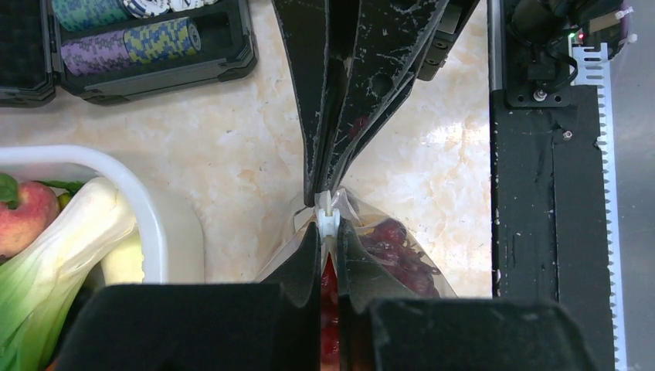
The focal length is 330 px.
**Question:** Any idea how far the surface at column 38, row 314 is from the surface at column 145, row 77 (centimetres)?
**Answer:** 24.2 cm.

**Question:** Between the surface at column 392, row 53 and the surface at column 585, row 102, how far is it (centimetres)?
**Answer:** 38.2 cm.

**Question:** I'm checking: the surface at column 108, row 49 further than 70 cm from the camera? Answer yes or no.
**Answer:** No.

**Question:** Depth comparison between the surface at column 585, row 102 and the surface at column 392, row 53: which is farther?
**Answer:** The surface at column 585, row 102.

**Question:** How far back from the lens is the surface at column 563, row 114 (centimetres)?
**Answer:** 37.0 cm.

